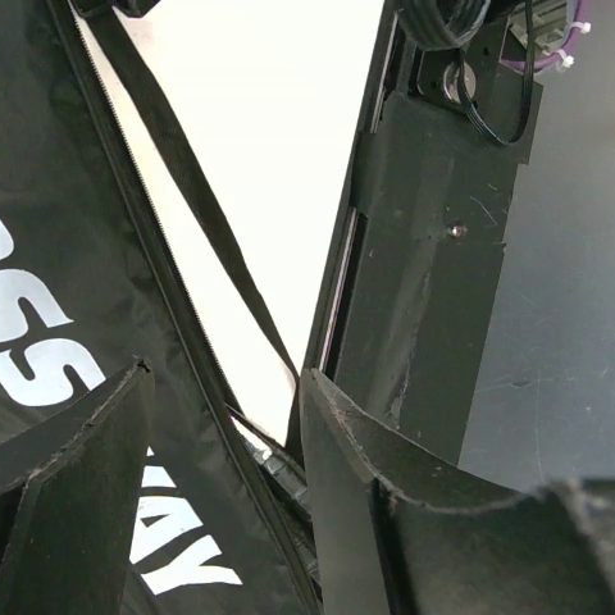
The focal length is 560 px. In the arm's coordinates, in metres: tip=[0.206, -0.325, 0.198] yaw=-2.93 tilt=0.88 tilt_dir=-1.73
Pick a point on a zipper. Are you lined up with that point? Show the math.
Zipper: pixel (201, 355)
Where the gripper would land if lowered vertically: (115, 322)
Gap right in the picture ≈ 0.048 m
Gap up in the picture ≈ -0.020 m
Picture right, in the arm's axes = (cos(yaw), sin(yaw)) = (cos(-2.93), sin(-2.93)) = (-0.978, -0.210)
Picture up, in the arm's axes = (-sin(yaw), cos(yaw)) = (0.210, -0.978)
Move = gap right × picture right + gap up × picture up = 0.048 × (-0.978, -0.210) + (-0.020) × (0.210, -0.978) = (-0.051, 0.009) m
New position = tip + move = (0.206, -0.325) + (-0.051, 0.009) = (0.155, -0.316) m
Distance to move = √((-0.051)² + 0.009²) = 0.052 m
Lined up (within 0.02 m)? 0.052 ≥ 0.02, so no
